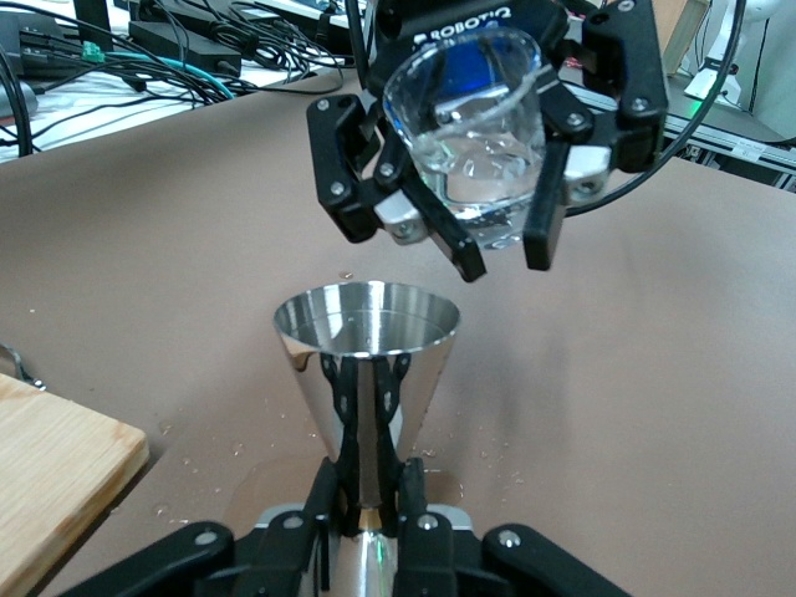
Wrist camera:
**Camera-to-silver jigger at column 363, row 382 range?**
10.7 cm.

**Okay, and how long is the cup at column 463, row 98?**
7.1 cm.

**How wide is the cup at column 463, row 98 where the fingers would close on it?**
5.0 cm.

